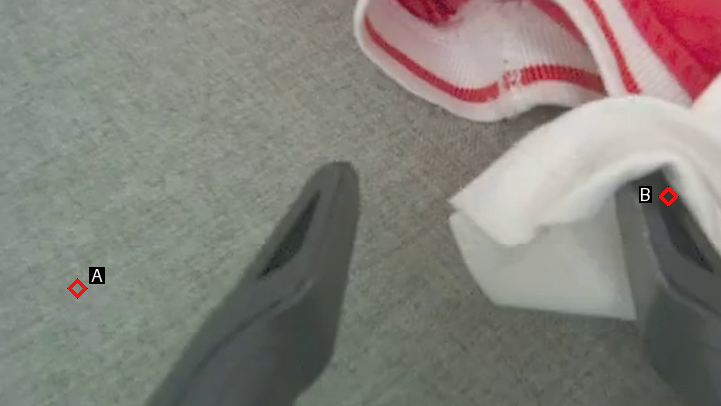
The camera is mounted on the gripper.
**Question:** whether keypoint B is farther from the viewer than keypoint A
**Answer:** No

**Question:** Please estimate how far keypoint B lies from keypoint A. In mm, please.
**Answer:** Approximately 101 mm

